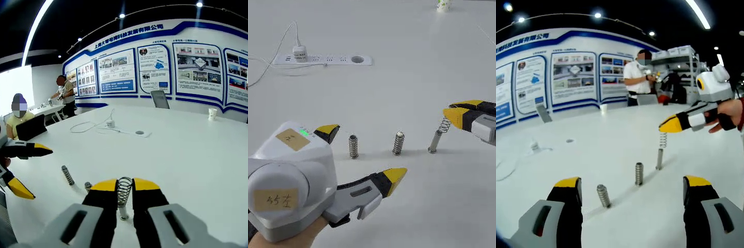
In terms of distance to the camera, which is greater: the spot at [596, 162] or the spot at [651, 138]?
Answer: The spot at [651, 138].
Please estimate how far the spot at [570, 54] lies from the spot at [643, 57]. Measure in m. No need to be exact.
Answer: About 1.4 m.
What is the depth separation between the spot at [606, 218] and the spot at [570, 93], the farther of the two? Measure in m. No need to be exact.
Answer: About 1.8 m.
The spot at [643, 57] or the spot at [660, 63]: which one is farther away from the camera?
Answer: The spot at [660, 63].
